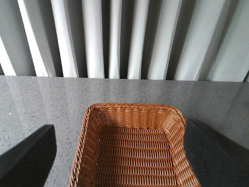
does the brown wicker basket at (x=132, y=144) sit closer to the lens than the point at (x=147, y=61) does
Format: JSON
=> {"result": true}
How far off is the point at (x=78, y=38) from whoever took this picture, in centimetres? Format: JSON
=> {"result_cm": 64.3}
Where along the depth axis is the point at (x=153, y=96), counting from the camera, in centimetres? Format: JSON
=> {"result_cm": 63.4}
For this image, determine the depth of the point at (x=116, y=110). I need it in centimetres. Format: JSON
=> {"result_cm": 49.8}
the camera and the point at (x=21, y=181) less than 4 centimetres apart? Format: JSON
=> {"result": false}
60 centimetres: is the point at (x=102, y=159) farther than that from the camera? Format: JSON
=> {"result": false}
